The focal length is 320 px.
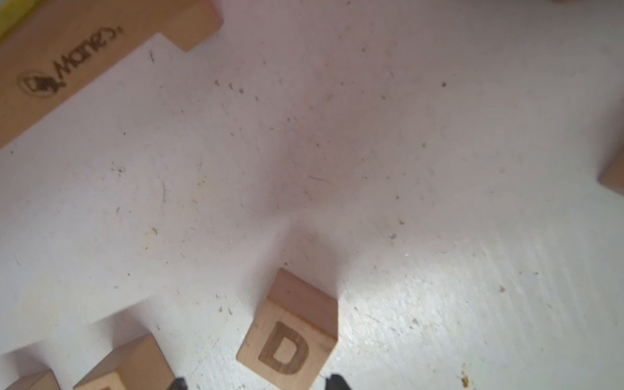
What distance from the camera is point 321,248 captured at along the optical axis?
143 millimetres

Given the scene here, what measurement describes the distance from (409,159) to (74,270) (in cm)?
17.7

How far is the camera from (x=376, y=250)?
0.461 ft

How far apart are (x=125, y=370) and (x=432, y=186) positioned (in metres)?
0.154

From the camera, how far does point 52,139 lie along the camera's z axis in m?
0.147

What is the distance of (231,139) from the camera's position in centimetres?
13.9

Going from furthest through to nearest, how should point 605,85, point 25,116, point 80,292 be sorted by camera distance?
point 80,292 → point 605,85 → point 25,116

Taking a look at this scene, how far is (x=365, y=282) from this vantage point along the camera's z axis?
0.469 feet

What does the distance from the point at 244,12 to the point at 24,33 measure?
78mm

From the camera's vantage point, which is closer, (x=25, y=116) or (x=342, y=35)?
(x=25, y=116)

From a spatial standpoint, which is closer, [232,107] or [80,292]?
[232,107]

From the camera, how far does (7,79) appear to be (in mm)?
87

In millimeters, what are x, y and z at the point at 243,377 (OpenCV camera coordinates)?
(-36, 87, 155)

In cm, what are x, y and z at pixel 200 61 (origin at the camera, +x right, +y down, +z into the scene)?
(-4.9, -5.4, 13.6)

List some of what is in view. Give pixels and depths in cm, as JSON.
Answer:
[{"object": "wooden stand", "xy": [17, 90], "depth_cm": 8.9}]

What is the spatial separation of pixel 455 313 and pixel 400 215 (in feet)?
0.146

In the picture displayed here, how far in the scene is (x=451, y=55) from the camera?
5.04 inches

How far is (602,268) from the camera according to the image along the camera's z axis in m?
0.134
